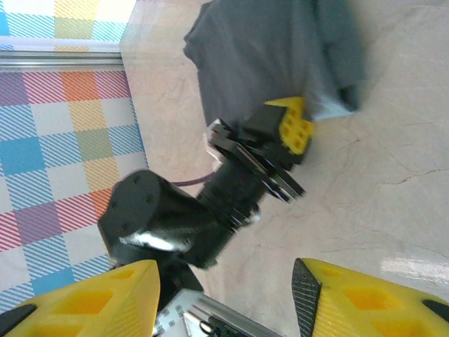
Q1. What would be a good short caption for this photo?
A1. Robot gripper beside dark folded fabric

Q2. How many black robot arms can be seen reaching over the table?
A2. There is one black robot arm in view.

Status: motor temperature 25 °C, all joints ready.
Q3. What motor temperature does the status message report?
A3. The motor temperature is reported as 25 °C.

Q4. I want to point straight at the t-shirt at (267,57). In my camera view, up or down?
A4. up

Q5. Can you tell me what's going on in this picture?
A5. A black robot arm with a yellow-tipped gripper is at the edge of a dark piece of fabric on a pale marbled surface, with a colourful checked pattern to the left.

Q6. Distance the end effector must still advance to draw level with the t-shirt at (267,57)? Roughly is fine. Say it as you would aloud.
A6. twenty-eight centimetres

